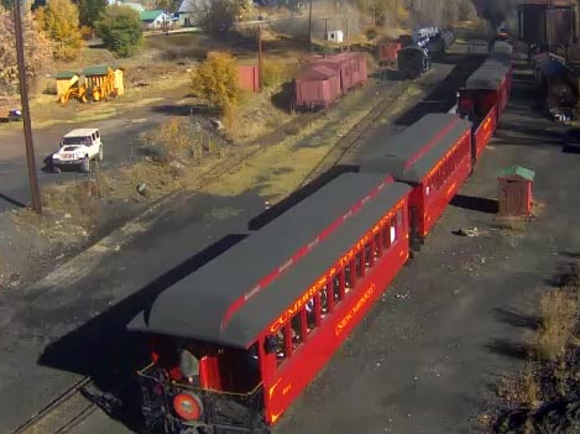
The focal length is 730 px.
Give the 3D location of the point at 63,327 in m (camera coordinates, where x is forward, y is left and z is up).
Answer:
(16.89, 5.16, -2.51)

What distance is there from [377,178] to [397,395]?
590 cm

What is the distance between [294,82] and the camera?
4336cm

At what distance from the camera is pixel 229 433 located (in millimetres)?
10777

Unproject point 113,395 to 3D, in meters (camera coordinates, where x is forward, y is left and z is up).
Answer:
(13.68, 3.27, -3.29)

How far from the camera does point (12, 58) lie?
47.8 m

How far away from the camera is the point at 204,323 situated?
401 inches

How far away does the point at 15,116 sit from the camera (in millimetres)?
42577

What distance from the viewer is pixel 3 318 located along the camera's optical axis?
17.6 m

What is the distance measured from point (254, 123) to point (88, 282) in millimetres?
20505

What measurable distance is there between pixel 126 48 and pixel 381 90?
1101 inches

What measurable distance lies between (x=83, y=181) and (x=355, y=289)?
1677 centimetres

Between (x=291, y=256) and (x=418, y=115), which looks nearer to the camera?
(x=291, y=256)

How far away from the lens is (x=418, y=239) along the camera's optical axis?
18911 mm

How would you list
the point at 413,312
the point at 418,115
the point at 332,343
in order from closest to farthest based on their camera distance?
the point at 332,343
the point at 413,312
the point at 418,115

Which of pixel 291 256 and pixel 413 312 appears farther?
pixel 413 312

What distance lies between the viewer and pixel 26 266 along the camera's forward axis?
20837 mm

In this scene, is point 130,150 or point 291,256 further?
point 130,150

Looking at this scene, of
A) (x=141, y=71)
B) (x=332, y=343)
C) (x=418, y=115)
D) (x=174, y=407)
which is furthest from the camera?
(x=141, y=71)

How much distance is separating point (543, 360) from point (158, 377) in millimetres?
7599

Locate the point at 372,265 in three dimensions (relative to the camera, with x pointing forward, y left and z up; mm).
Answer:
(15264, -1745, -1014)

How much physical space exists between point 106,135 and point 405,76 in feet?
82.4

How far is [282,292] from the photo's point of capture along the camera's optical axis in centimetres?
1123
